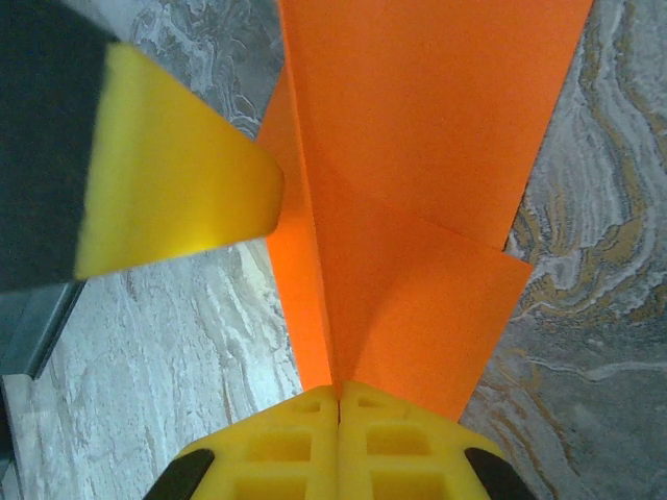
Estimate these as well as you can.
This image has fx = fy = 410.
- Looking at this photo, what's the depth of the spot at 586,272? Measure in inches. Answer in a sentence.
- The depth of the spot at 586,272 is 3.3 inches.
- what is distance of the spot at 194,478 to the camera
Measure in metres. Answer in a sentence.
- In this image, the depth of the spot at 194,478 is roughly 0.056 metres.
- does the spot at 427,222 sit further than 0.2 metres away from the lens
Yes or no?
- no
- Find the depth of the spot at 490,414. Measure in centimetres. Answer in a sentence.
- The range from the camera to the spot at 490,414 is 9.3 centimetres.
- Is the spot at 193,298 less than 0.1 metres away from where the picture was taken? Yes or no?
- no
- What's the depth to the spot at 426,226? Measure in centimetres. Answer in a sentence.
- Measured from the camera, the spot at 426,226 is 10.6 centimetres away.
